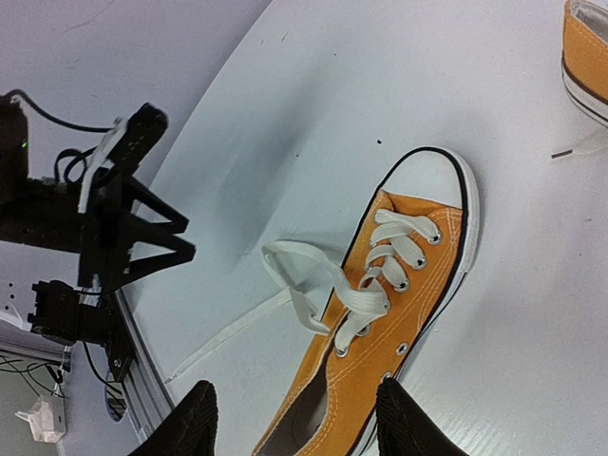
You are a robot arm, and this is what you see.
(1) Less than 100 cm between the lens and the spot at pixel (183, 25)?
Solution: Yes.
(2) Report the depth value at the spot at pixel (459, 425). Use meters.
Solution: The depth is 0.168 m.
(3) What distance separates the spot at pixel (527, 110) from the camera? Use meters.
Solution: 0.202 m.
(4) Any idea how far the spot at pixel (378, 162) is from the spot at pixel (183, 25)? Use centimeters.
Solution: Around 49.9 cm, point to point.
